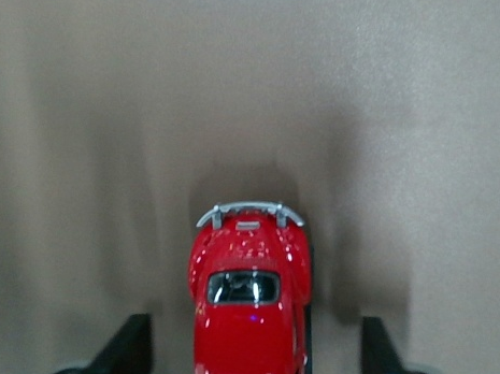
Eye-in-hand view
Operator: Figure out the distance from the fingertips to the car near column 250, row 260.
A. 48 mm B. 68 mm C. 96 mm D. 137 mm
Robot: A.
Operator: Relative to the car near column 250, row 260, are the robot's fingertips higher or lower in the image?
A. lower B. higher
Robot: A.
